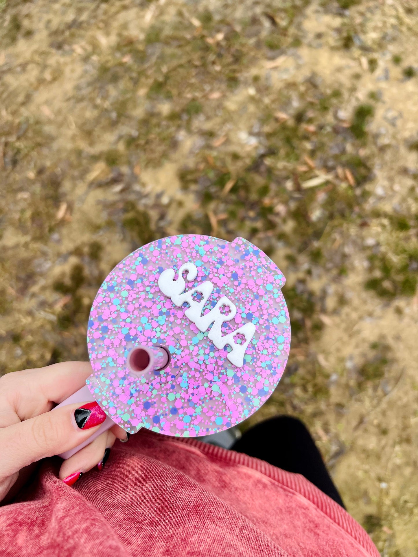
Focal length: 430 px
Depth of the pink glitter lid at <190, 335> from the viewer?
Answer:
19.7 centimetres.
the depth at the white raised letters?
Answer:
19.6 centimetres.
What's nearer the camera in this picture, point <256, 445> or point <232, 267>?
Answer:
Point <232, 267>.
Taking 10 centimetres as the threshold, is point <268, 293> beyond it from the camera?
Answer:
Yes.
